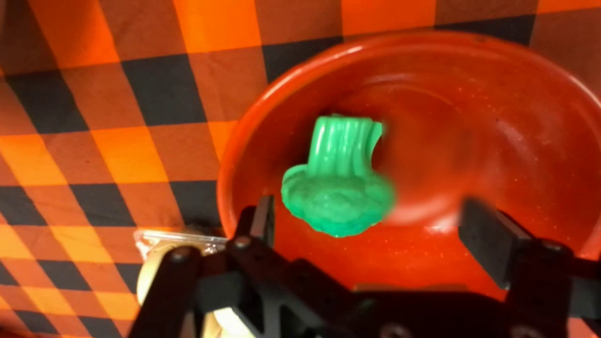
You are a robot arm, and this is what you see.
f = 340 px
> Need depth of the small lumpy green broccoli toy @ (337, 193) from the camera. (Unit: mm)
152 millimeters
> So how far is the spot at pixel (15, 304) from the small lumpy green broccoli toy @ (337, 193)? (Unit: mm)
390 millimeters
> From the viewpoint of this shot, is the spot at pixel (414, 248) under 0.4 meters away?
Yes
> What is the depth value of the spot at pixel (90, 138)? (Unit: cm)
21.9 centimeters
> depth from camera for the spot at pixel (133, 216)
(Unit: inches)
9.9 inches
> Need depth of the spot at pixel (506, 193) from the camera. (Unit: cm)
17.3 centimeters
